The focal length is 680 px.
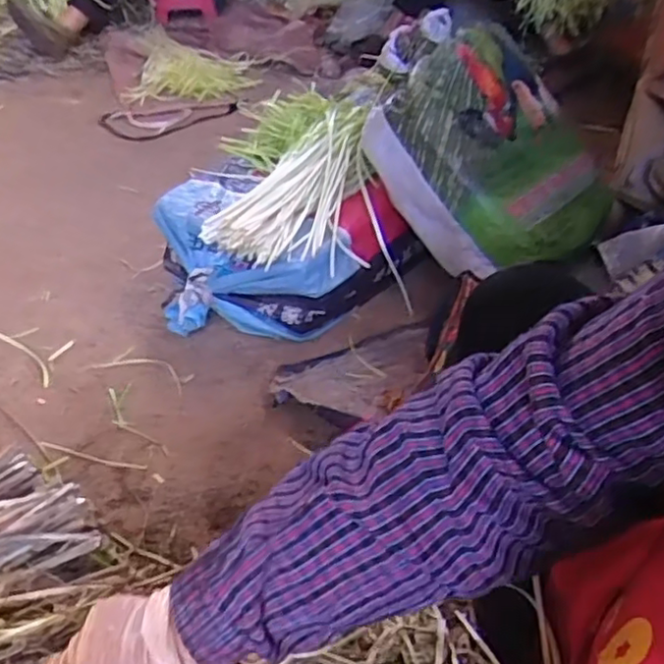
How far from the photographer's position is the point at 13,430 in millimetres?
1027

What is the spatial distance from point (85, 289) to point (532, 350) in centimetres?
114.1

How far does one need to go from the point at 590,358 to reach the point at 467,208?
31.77 inches

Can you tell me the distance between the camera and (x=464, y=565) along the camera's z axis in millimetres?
395

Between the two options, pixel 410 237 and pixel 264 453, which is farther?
pixel 410 237

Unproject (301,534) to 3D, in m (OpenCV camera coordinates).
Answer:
(-0.018, 0.121, 0.407)

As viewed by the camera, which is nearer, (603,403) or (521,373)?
(603,403)

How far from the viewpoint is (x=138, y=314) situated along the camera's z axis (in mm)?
1234

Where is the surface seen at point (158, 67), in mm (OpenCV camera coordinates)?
(-609, -930, 2399)

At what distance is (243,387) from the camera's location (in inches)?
42.84

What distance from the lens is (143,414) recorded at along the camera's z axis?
1.037 m

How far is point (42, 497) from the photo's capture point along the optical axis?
622 mm

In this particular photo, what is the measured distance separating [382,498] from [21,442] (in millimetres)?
783

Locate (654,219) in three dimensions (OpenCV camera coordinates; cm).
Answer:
(62.3, -21.7, 131.8)

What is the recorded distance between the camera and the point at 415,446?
1.315 ft

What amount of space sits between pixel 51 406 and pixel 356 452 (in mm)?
770

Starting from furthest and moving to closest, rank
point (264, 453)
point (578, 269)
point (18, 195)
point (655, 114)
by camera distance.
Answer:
point (18, 195) > point (655, 114) > point (578, 269) > point (264, 453)

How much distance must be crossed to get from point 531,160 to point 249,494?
781mm

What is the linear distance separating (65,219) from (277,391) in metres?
0.805

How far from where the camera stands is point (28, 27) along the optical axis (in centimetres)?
239.7

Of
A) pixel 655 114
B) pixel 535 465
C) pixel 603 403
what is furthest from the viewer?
pixel 655 114

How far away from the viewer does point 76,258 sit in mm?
1410

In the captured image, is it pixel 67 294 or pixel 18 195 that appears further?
pixel 18 195
